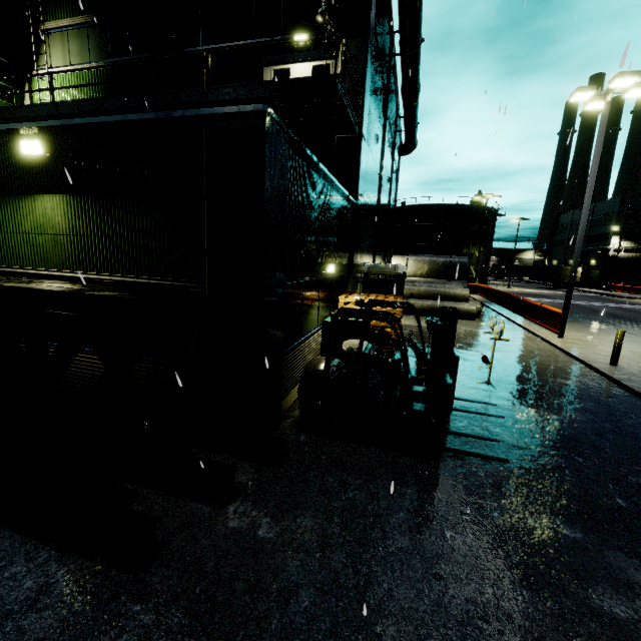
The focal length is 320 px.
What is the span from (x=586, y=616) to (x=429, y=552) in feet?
4.59

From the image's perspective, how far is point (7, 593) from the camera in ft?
9.57

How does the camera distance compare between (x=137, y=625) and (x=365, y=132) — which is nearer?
(x=137, y=625)

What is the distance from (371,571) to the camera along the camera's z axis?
329 centimetres

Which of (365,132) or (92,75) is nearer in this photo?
(365,132)

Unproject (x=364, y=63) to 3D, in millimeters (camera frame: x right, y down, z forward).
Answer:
(1509, -8899, 11102)

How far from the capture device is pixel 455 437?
593 cm

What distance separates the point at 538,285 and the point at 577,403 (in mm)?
63850

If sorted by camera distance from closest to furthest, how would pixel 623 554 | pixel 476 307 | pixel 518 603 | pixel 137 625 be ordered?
pixel 137 625, pixel 518 603, pixel 623 554, pixel 476 307

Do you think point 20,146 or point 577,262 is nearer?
point 20,146

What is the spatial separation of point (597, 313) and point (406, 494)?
95.6 ft

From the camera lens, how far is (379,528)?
3830mm

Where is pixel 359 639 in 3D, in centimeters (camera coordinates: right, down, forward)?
(32, 269, 270)

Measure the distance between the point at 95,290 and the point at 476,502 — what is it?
20.3 ft

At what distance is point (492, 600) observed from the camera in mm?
3070

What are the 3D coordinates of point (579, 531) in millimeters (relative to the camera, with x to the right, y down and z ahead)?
(3179, 2589, 3936)

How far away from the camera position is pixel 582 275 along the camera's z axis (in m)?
60.0

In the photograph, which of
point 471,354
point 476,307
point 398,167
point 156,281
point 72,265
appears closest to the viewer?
point 156,281

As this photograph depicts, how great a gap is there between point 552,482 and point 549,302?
1290 inches

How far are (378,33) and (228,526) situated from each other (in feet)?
60.0

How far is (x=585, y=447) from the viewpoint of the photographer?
5.82 m

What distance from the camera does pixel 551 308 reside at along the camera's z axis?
52.0ft

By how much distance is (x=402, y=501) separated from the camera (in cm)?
428
